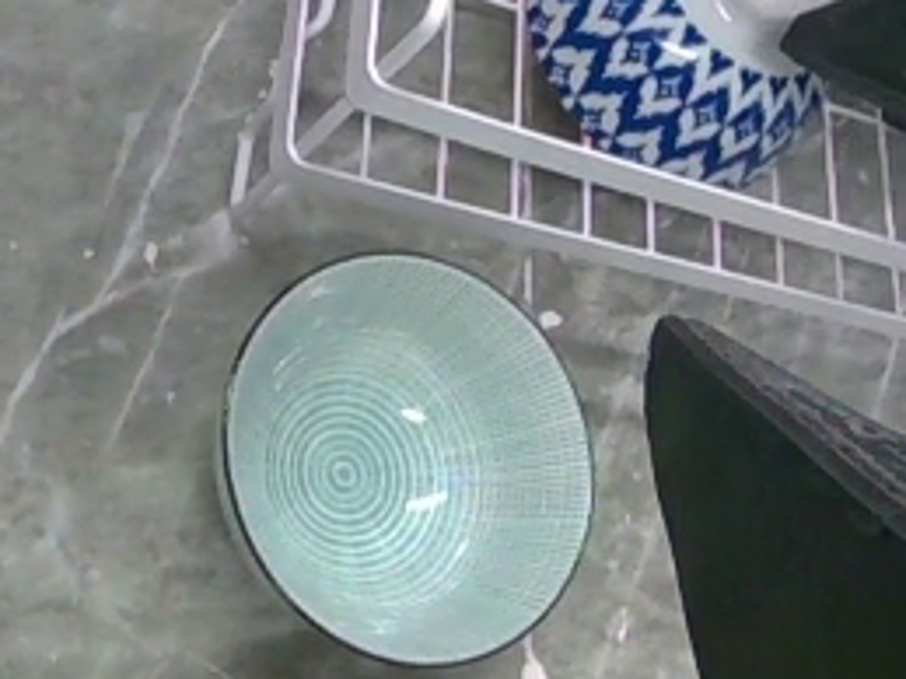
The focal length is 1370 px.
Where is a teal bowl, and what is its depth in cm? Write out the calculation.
Pixel: (407, 453)
Edge pixels: (407, 257), (407, 663)
Apparent size = 663 - 257 = 406 px
True size ~ 11.1 cm
Depth = focal length * true size / apparent size = 1370 * 11.1 / 406 = 37.5 cm
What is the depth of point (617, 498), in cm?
46.2
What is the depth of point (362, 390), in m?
0.41
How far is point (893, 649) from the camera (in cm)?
8.4
